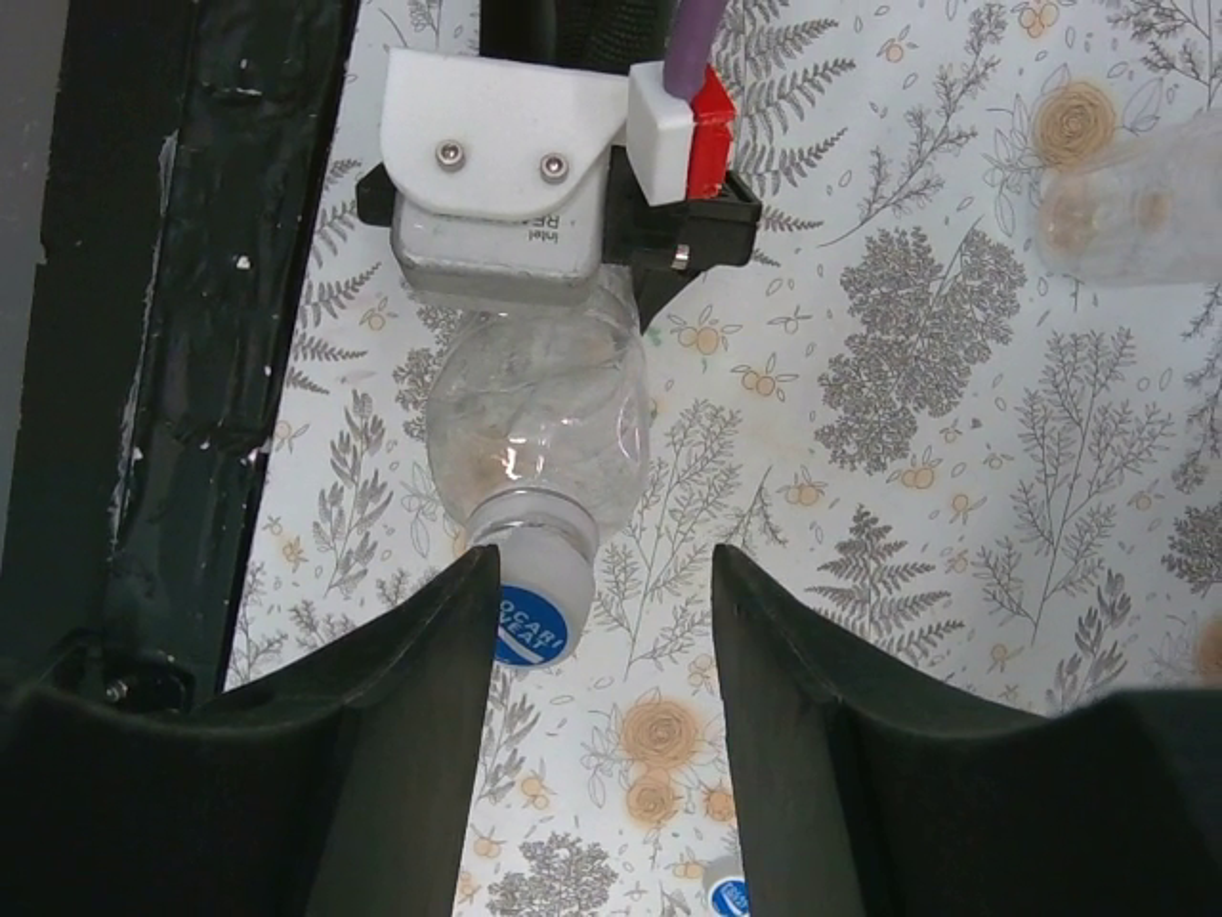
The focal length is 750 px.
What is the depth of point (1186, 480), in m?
0.385
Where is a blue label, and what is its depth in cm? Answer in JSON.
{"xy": [531, 635], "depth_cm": 16.4}
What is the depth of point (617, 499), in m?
0.196
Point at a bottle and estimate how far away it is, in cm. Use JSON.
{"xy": [537, 411], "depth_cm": 18.7}
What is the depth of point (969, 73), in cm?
34.6
